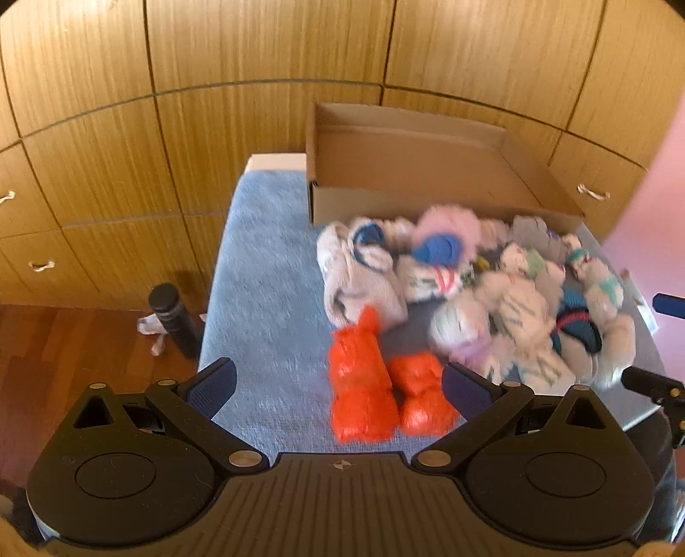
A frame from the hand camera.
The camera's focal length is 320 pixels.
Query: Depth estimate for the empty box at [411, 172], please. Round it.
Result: About 37 centimeters.
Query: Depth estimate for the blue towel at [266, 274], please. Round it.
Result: About 26 centimeters.
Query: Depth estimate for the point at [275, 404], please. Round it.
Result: About 19 centimeters.
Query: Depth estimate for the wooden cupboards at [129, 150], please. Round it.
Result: About 47 centimeters.
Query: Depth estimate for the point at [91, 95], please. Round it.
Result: About 39 centimeters.
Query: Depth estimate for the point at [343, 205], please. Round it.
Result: About 28 centimeters.
